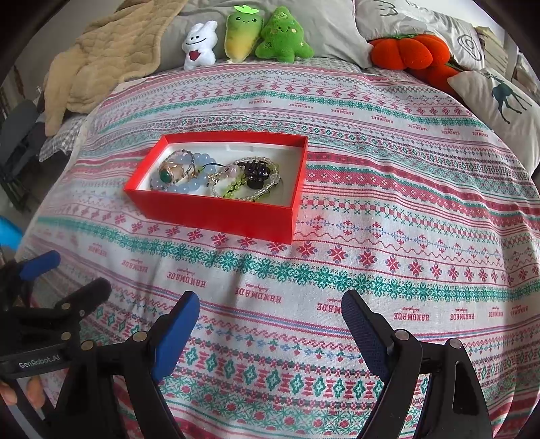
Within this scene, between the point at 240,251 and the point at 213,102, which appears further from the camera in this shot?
the point at 213,102

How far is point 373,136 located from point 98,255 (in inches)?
16.33

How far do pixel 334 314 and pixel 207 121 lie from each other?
0.308 metres

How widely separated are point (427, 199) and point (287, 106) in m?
0.255

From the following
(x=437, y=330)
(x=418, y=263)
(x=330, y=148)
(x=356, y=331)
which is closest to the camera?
(x=356, y=331)

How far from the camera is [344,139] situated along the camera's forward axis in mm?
257

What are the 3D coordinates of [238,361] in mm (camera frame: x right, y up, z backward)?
(-26, -97, -142)

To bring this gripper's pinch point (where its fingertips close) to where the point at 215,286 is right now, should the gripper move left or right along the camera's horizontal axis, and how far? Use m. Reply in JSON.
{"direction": "left", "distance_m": 0.050}

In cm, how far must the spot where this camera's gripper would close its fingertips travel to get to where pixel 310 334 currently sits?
5.5

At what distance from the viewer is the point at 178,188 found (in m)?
0.183

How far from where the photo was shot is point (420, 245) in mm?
176

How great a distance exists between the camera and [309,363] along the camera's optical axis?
0.453 feet

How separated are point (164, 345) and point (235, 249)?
0.419 feet

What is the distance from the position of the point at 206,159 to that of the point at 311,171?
0.120 metres

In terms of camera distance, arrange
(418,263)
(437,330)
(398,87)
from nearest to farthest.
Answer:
(437,330) → (418,263) → (398,87)

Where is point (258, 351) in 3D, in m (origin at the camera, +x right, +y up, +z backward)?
(-0.010, -0.088, -0.145)

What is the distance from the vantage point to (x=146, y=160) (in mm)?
196

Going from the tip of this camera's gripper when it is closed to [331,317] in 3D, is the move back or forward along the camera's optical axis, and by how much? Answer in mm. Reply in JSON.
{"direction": "forward", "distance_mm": 27}

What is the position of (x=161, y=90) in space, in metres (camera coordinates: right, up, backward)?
(-0.262, 0.352, -0.354)

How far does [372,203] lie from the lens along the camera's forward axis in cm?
19.7

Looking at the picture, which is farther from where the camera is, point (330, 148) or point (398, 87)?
point (398, 87)

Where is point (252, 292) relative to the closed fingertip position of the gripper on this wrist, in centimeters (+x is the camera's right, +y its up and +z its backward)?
(-1.6, -1.0, -4.1)

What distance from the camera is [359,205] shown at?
0.200 meters

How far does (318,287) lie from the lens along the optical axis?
0.550 feet

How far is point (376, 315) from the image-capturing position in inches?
3.18

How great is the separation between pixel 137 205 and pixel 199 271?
0.352ft

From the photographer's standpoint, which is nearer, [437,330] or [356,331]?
[356,331]
